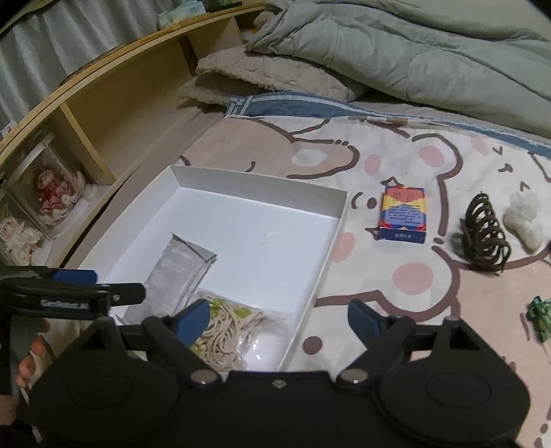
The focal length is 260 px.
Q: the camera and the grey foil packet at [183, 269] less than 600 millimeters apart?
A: Yes
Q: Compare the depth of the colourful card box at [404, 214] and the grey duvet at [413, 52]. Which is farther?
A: The grey duvet is farther.
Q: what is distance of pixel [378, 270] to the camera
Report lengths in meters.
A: 0.276 meters from the camera.
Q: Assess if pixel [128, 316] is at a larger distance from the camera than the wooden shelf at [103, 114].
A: No
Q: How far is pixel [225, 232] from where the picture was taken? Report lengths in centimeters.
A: Roughly 35.7 centimeters.
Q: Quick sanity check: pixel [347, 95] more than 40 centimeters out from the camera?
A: Yes
